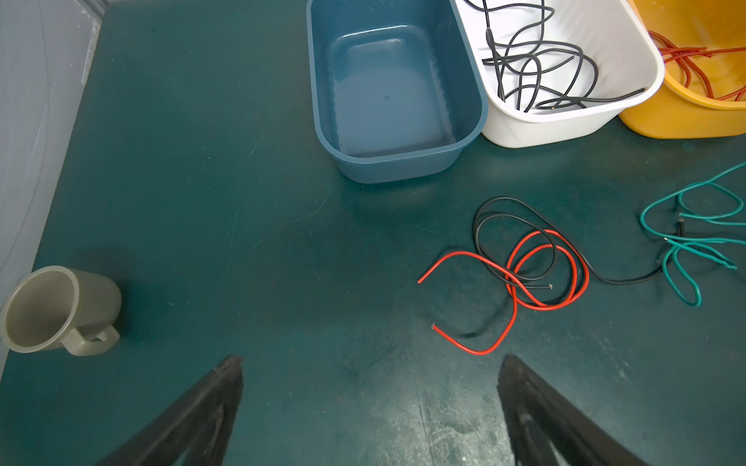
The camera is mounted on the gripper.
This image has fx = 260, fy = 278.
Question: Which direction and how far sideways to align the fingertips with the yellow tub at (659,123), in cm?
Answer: Right: 30.5 centimetres.

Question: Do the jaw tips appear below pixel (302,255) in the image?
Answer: Yes.

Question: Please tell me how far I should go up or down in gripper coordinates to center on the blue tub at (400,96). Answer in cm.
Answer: Up: 7.6 centimetres.

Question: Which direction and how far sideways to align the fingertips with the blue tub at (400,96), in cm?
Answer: Right: 4.5 centimetres.

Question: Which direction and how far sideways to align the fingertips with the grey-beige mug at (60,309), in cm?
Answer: Left: 29.9 centimetres.

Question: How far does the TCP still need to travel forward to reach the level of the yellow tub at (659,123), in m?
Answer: Around 0.219 metres.

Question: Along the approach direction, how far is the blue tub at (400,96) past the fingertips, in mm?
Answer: Around 298 millimetres.

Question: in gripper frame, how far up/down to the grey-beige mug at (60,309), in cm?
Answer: Down: 9.7 centimetres.

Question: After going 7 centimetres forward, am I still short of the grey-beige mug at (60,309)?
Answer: Yes.

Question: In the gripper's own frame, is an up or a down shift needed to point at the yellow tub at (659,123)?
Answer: Up.

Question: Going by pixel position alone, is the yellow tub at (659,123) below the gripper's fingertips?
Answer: No.

